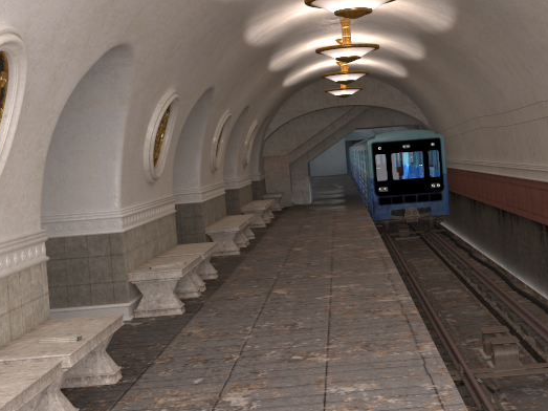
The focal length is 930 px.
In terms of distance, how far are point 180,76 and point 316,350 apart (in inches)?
207

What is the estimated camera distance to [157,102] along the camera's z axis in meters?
11.6

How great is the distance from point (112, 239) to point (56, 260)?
657 mm

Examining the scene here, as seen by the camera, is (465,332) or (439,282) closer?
(465,332)

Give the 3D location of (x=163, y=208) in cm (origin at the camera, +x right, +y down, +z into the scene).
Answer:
(-149, 3, 1300)

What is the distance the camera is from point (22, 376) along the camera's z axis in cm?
571

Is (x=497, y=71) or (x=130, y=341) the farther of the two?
(x=497, y=71)

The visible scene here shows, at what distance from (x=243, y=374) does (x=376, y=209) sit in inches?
723

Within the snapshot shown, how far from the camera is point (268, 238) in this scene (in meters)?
19.3

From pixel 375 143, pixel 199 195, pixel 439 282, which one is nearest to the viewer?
pixel 199 195

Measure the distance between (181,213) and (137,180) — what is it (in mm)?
5162

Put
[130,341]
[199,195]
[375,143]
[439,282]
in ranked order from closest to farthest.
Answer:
1. [130,341]
2. [199,195]
3. [439,282]
4. [375,143]

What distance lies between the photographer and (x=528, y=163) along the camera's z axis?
15.0 metres

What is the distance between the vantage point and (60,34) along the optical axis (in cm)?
711

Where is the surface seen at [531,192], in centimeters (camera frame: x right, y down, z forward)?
(424, -21, 1501)

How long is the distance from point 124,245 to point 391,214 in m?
17.8

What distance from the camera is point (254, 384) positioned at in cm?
707

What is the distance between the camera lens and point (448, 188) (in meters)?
26.7

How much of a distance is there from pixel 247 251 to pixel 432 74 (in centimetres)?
655

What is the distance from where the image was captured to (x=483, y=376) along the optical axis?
33.6ft

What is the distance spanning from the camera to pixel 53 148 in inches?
412

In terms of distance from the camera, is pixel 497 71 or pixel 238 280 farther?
pixel 497 71

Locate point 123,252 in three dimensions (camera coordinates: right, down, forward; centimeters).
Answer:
(-165, 51, 1055)
